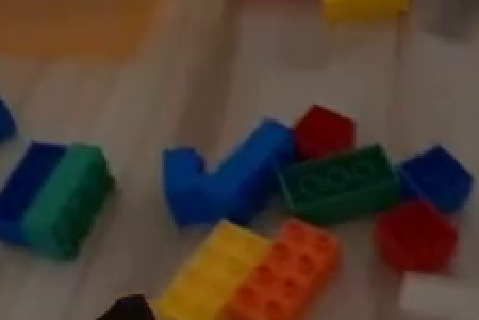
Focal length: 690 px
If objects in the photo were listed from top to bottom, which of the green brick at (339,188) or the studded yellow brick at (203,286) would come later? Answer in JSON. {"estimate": "the studded yellow brick"}
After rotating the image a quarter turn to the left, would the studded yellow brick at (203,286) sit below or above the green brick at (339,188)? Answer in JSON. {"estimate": "below"}
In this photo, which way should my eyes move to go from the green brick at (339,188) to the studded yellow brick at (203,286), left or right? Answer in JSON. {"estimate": "left"}
